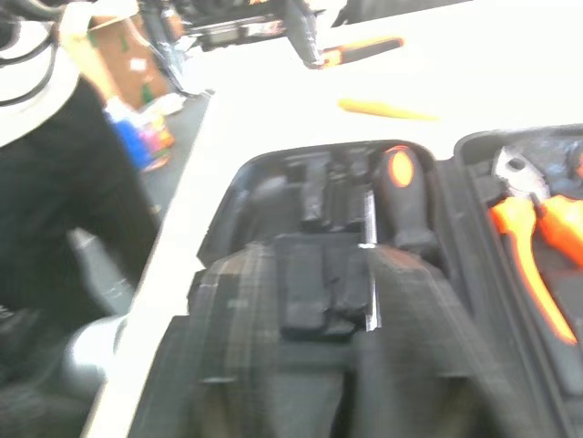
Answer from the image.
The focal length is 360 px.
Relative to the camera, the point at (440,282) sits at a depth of 0.07m.
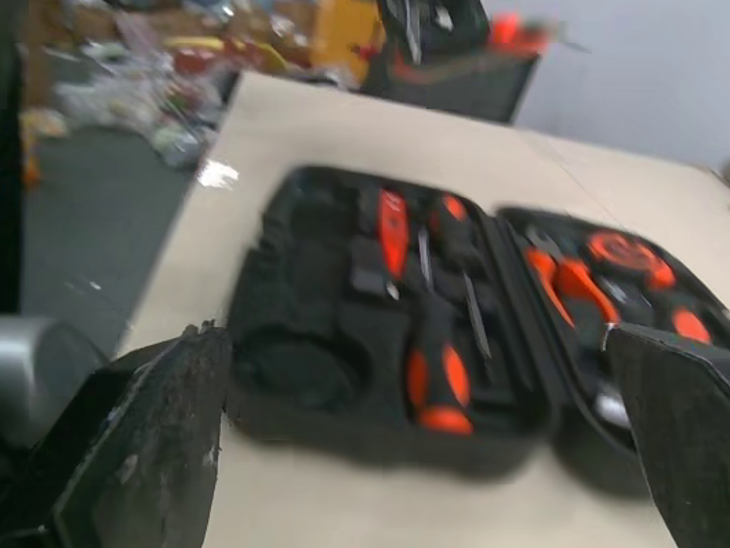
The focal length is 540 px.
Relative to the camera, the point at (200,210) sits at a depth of 0.37m.
